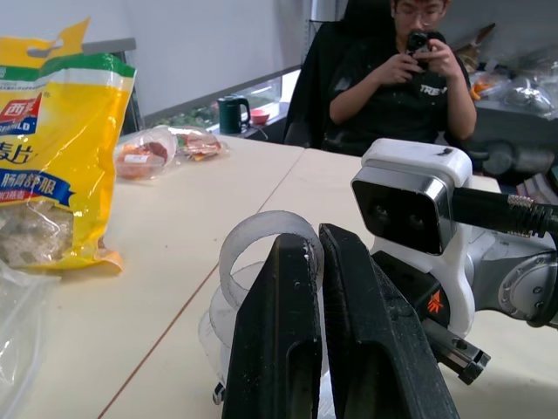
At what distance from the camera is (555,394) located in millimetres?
297

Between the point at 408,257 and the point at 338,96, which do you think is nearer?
the point at 408,257

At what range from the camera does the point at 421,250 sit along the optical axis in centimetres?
15.9

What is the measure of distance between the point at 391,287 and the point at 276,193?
0.513 metres

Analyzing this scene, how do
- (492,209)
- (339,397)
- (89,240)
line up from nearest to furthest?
(339,397) < (492,209) < (89,240)

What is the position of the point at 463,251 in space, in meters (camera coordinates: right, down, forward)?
(0.087, 0.020, 0.161)

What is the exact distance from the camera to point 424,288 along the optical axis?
0.159 metres

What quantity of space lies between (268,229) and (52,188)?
36.2 centimetres

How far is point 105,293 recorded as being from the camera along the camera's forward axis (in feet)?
1.232

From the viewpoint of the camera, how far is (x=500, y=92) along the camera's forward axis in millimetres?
1339

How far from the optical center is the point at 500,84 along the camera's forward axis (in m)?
1.356

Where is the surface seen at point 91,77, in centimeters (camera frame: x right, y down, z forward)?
(-21.7, -15.5, 40.0)

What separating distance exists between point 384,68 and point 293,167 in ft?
2.044

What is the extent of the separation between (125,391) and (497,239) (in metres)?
0.305

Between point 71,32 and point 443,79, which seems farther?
point 443,79

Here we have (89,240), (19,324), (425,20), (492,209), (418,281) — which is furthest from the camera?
(425,20)

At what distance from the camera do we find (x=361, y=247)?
0.083 m

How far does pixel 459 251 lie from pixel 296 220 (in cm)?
10.3

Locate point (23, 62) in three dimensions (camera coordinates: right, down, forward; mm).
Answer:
(-320, -185, 430)

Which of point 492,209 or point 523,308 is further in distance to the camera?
point 523,308

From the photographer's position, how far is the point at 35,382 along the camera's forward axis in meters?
0.285

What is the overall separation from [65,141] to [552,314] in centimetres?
46.4

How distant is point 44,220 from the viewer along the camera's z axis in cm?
36.2
